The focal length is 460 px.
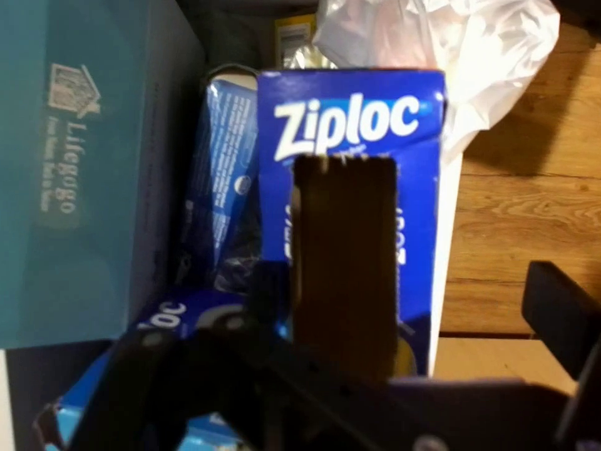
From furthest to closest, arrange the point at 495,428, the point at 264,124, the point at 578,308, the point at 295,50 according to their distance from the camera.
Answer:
the point at 295,50
the point at 264,124
the point at 578,308
the point at 495,428

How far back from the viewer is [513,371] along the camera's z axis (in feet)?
2.529

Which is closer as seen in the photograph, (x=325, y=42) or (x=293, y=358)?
(x=293, y=358)

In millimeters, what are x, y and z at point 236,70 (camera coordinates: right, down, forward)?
(-36, -89, 265)

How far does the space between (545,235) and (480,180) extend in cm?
19.4

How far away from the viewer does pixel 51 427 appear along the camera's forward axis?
0.207 m

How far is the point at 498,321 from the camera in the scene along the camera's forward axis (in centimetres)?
98.9

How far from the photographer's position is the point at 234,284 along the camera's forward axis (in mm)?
313

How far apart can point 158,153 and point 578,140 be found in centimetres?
90.3

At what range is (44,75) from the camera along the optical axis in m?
0.201

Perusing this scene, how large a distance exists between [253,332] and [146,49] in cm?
17.7

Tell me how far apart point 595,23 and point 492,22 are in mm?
814

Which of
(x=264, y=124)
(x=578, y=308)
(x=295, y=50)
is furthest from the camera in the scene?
(x=295, y=50)

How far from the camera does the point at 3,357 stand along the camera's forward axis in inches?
9.92

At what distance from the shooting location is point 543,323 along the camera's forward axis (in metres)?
0.143

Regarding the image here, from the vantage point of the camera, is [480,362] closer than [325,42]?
No

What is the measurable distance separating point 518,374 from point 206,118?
2.465 ft

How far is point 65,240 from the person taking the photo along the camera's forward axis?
0.703 ft

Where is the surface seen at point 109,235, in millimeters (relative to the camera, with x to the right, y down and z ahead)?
(-93, 5, 228)

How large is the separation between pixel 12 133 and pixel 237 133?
11.3cm

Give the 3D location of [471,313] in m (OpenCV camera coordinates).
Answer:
(0.368, 0.190, 0.982)

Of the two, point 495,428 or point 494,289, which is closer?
point 495,428

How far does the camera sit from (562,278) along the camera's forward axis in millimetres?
138
